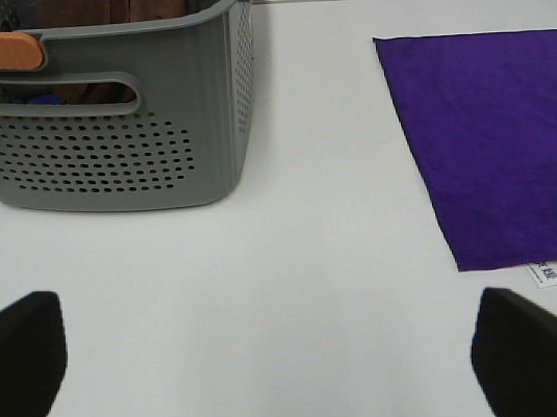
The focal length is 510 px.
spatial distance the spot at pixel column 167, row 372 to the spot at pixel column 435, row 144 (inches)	12.7
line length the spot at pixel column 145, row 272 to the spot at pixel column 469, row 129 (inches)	13.4
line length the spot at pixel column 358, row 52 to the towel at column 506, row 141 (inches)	8.0
